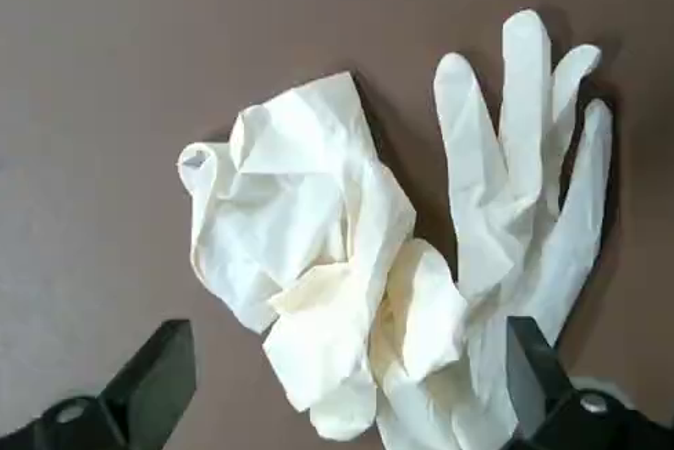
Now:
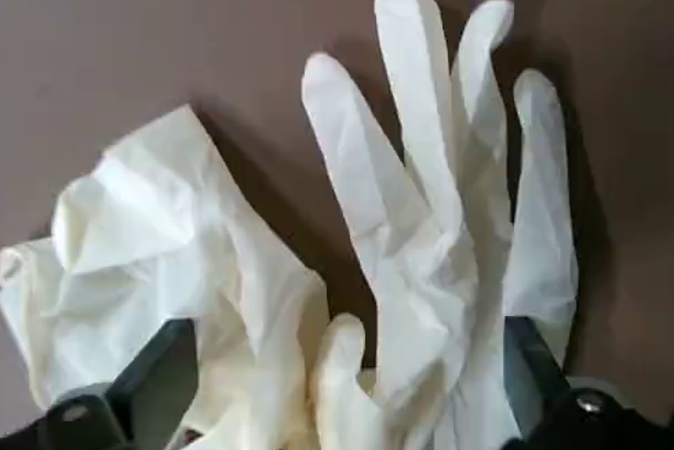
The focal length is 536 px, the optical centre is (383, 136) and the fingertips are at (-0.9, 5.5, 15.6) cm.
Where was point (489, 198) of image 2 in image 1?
[547, 182]
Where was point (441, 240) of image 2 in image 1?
[516, 204]
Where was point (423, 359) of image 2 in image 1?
[494, 279]
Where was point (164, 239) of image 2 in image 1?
[310, 163]
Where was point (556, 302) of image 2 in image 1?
[579, 265]
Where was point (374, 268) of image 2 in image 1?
[463, 213]
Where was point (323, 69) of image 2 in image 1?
[454, 65]
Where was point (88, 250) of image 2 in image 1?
[252, 158]
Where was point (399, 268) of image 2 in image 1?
[484, 216]
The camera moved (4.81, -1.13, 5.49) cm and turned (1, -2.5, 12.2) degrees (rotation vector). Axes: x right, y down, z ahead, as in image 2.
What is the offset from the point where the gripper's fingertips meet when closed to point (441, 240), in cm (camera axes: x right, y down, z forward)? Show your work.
In image 1: (516, 204)
Lens distortion: small
Without the rotation = (516, 204) rotated by (-1, 2.5, -12.2) degrees = (554, 182)
Shift in x = 554 - 441 = 113 px
Pixels from centre = 554 - 383 = 171 px
Depth = (focal length × move right - pixels from centre × move ahead) / shift = (536 × 4.81 - 171 × 5.49) / 113 = (2578.16 - 938.79) / 113 = 1639.37 / 113 = 14.5 cm
Right of the camera = (x - centre x) × depth / focal length = (441 - 383) × 14.5 / 536 = 1.6 cm
Down from the camera = (y - centre y) × depth / focal length = (240 - 136) × 14.5 / 536 = 2.8 cm
From the fingertips = (right, down, depth) - fingertips = (1.6, 2.8, 14.5) - (-0.9, 5.5, 15.6) = (2.5, -2.7, -1.1) cm
Would closing now pinch that exact spot? no
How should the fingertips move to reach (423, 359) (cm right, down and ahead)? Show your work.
In image 1: (494, 279)
Lens distortion: small
Without the rotation = (494, 279) rotated by (-1, 2.5, -12.2) degrees = (548, 261)
Shift in x = 548 - 423 = 125 px
Pixels from centre = 548 - 383 = 165 px
Depth = (focal length × move right - pixels from centre × move ahead) / shift = (536 × 4.81 - 165 × 5.49) / 125 = (2578.16 - 905.85) / 125 = 1672.31 / 125 = 13.4 cm
Right of the camera = (x - centre x) × depth / focal length = (423 - 383) × 13.4 / 536 = 1.0 cm
Down from the camera = (y - centre y) × depth / focal length = (359 - 136) × 13.4 / 536 = 5.6 cm
From the fingertips = (right, down, depth) - fingertips = (1.0, 5.6, 13.4) - (-0.9, 5.5, 15.6) = (1.9, 0.1, -2.2) cm
Would closing now pinch that exact spot? yes
